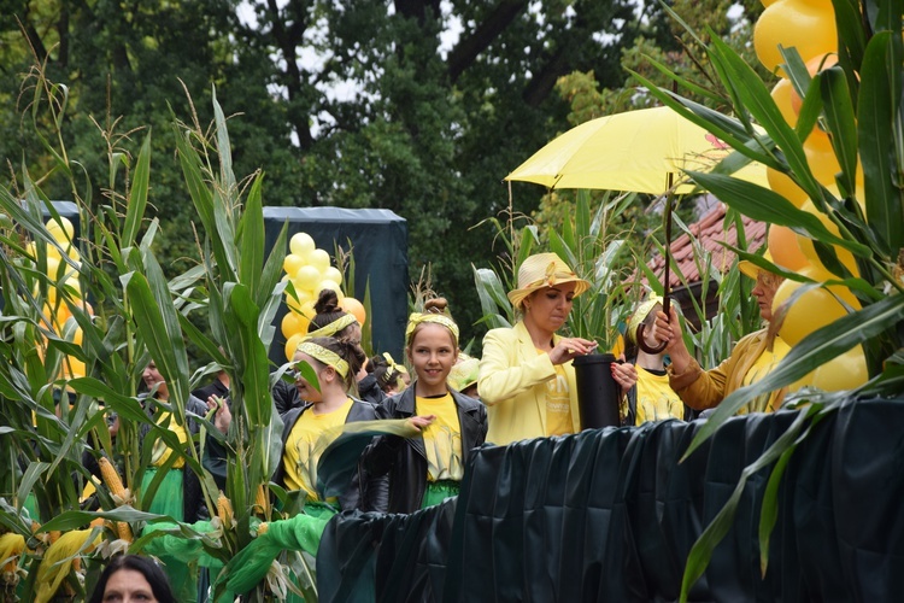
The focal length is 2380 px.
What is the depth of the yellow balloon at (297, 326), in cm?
1574.0
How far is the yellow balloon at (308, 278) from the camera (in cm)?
1561.1
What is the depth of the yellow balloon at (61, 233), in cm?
1369.2
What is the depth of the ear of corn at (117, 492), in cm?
897.1
